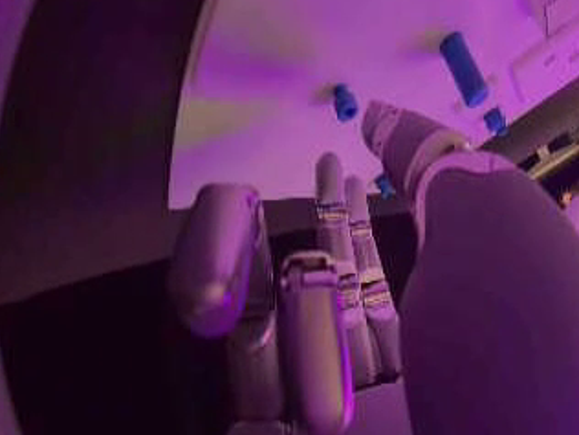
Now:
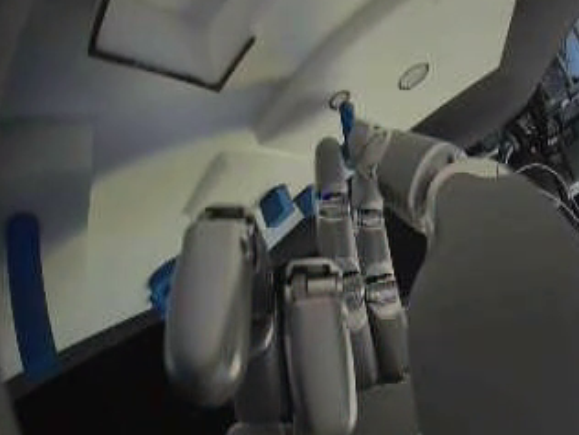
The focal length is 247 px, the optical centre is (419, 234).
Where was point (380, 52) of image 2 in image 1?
[571, 40]
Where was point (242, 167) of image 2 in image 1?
[496, 84]
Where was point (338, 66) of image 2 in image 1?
[558, 43]
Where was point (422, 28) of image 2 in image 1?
out of view
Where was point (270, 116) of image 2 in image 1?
[523, 59]
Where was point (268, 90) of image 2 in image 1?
[531, 46]
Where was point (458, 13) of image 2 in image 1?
out of view
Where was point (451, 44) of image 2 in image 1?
out of view
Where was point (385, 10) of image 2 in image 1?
out of view
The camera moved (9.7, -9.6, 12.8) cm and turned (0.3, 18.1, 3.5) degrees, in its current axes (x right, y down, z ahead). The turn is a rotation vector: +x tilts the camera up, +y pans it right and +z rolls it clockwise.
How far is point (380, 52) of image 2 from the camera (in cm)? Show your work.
Match in image 1: (571, 40)
Lens distortion: too large to triangulate
Estimated depth ~ 10.7 cm
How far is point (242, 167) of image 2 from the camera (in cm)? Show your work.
Match in image 1: (496, 84)
Lens distortion: too large to triangulate
Estimated depth ~ 11.8 cm
